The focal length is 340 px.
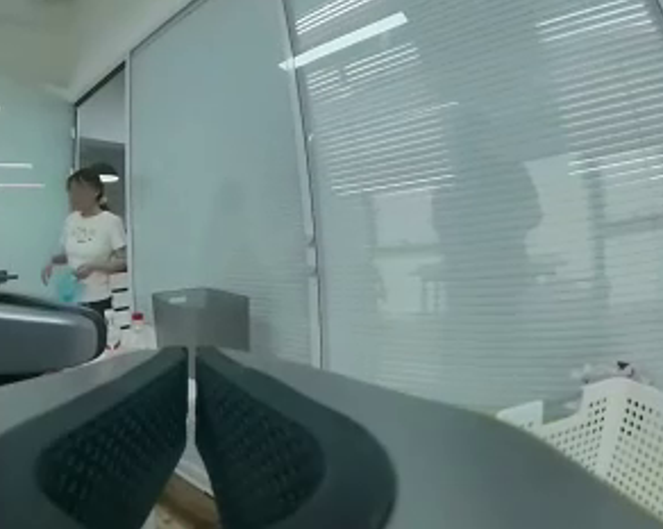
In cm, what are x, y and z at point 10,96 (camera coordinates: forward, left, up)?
(148.6, 219.2, 111.9)

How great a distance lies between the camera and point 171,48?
1.326 metres

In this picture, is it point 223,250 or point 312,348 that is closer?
point 312,348

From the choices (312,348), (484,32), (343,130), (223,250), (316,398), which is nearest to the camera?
(316,398)

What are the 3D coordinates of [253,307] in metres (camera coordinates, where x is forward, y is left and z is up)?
(1.267, 0.275, -0.163)

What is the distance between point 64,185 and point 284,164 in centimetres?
192.1

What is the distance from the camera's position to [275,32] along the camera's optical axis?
1.078 metres

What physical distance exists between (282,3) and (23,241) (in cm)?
223.2

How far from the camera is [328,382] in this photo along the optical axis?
9.8 centimetres

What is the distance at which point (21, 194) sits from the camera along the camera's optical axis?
65.68 inches

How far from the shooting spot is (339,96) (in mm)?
1033

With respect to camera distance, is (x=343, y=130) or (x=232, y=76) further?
(x=232, y=76)

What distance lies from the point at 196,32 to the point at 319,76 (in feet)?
2.373

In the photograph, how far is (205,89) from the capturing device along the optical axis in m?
1.259

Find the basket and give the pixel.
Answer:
(661,448)

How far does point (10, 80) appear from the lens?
1.463m

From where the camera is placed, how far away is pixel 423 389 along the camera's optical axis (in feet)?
3.445

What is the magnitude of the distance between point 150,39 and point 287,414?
1985 mm
